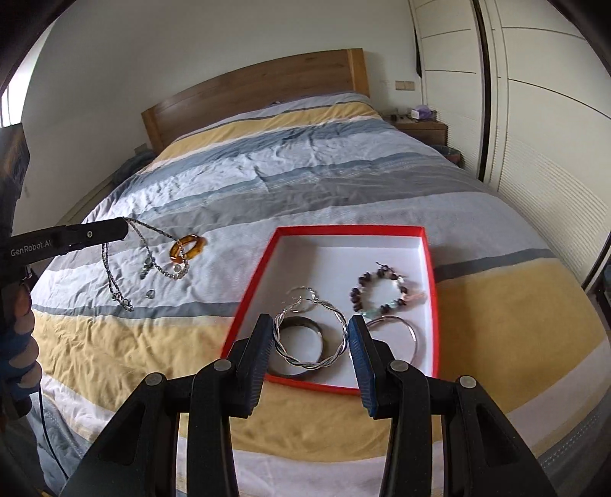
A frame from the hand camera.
Which is nearest the camera out of point (228,157) and point (165,129)?
Answer:
point (228,157)
Tell me the distance from the viewpoint to point (385,176). Use cm. No need to be exact.
Answer:
50
please estimate depth for point (351,287)
Use cm. No need to be exact.
Answer:
29
Tell me how far into the scene point (359,404) sits, measured from the camera. Use cm. No need to be exact.
Answer:
18
Length of the straight line joining point (359,404) and point (228,157)? Use cm. No need to be exact.
Answer:
99
Give the depth of point (195,304) relative to the camera. Use cm. No need to be exact.
Answer:
31
Range to point (195,187)? Use cm. No need to be exact.
Answer:
70
